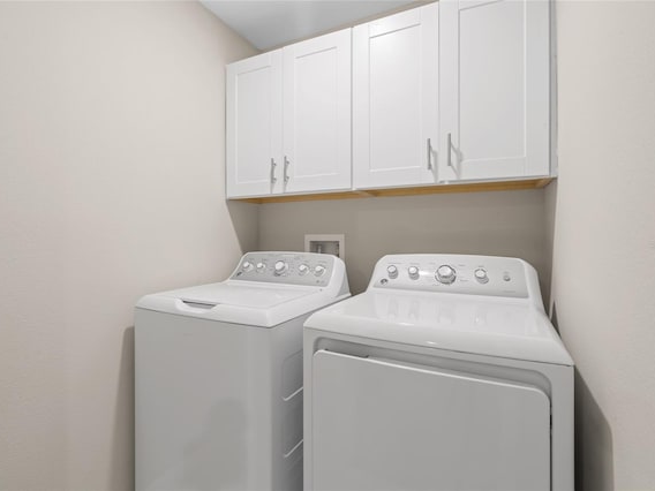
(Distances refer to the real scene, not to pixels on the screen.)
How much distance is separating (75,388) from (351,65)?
180 centimetres

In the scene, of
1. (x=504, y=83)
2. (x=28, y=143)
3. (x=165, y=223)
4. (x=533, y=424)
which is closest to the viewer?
(x=533, y=424)

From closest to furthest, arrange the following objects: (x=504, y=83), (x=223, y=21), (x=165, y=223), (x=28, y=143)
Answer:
(x=28, y=143) → (x=504, y=83) → (x=165, y=223) → (x=223, y=21)

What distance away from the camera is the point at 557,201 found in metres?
1.20

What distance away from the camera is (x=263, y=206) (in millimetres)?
2233

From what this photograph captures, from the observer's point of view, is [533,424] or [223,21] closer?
[533,424]

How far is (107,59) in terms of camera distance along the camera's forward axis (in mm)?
1294

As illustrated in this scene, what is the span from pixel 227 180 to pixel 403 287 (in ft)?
3.85

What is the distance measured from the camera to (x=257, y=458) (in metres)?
1.07

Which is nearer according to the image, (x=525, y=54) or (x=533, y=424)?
(x=533, y=424)

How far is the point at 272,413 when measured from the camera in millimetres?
1059

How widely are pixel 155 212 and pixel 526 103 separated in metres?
1.62

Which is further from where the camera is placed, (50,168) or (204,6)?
(204,6)

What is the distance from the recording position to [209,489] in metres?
1.16

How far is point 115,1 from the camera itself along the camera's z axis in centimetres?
132

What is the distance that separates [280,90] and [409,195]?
35.5 inches

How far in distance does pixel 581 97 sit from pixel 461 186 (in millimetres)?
680

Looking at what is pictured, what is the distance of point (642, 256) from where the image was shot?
1.76ft

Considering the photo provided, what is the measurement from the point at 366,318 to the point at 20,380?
1.14 m

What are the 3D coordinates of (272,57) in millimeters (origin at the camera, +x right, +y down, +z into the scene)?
(-296, -1018, 1748)

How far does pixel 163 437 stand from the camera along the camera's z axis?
49.8 inches

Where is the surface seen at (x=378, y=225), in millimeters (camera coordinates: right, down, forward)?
(296, -116, 1880)

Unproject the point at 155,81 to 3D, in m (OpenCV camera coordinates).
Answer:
(-0.80, -0.76, 1.49)
